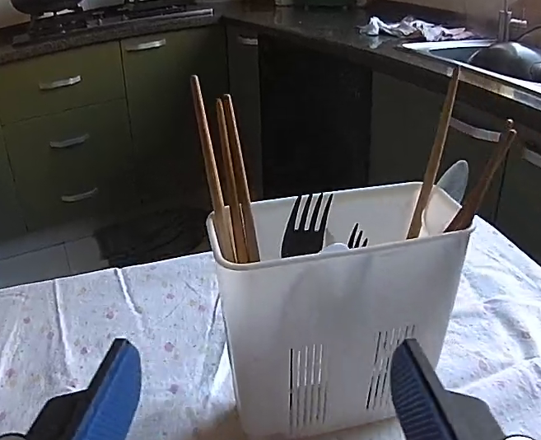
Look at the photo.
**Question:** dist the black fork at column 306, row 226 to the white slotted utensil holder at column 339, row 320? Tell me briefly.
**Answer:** roughly 6cm

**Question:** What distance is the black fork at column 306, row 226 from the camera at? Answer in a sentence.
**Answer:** The camera is 31cm from the black fork at column 306, row 226.

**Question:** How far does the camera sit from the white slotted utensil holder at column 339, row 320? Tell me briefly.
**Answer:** Around 28cm.

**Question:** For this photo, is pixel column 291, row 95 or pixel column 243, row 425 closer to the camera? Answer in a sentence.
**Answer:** Pixel column 243, row 425 is the nearer one.

